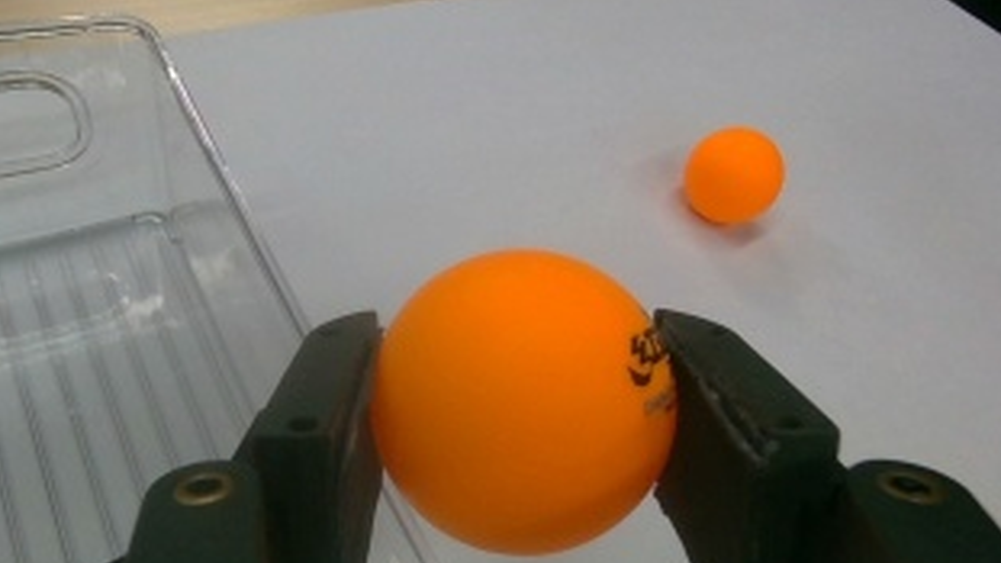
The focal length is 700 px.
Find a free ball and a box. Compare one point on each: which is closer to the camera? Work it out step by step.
Free ball: at (732, 175), depth ≈ 28.2 cm
Box: at (8, 339), depth ≈ 20.7 cm
Compare the depths: 20.7 < 28.2
Closer: box
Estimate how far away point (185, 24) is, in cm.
34.7
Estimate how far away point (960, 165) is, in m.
0.38
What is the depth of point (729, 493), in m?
0.07
